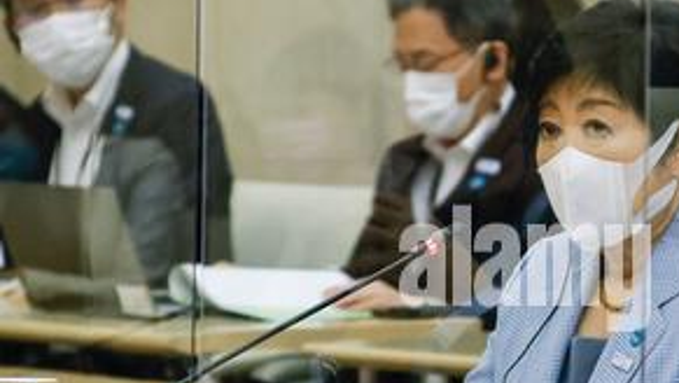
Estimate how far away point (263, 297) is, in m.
6.413
